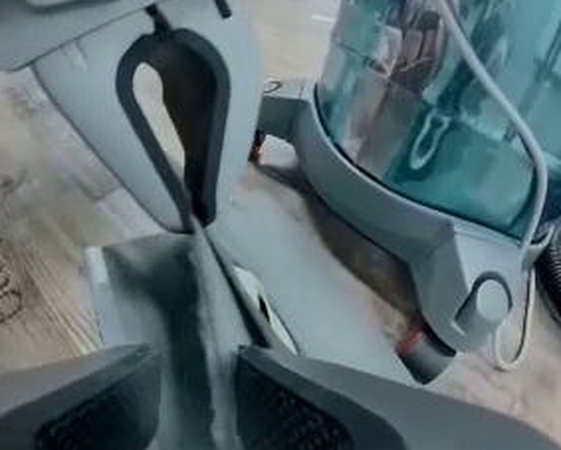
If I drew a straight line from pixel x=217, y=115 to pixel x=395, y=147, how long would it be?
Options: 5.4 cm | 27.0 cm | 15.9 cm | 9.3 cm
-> 15.9 cm
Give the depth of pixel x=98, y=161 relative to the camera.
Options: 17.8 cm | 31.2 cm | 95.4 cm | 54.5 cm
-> 31.2 cm
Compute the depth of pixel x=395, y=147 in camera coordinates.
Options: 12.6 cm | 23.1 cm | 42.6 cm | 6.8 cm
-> 23.1 cm
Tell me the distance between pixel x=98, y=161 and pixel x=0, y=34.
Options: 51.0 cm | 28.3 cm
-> 28.3 cm
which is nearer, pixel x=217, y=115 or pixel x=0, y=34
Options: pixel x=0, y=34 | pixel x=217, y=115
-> pixel x=0, y=34
